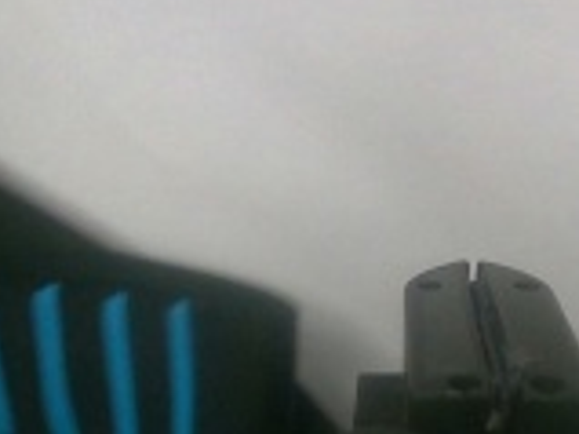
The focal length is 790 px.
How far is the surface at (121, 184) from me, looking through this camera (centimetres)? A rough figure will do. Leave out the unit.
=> 16
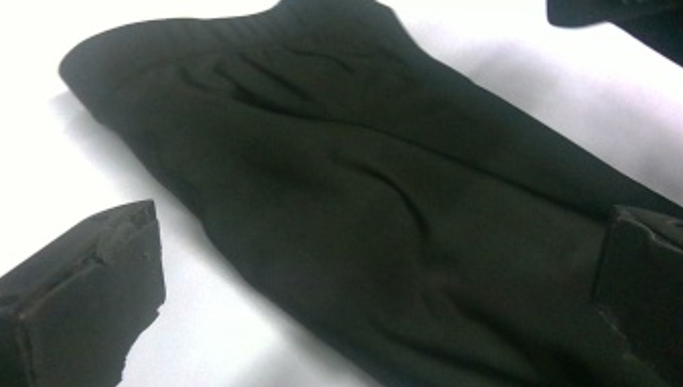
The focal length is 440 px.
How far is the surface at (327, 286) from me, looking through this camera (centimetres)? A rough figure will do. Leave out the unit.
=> 17
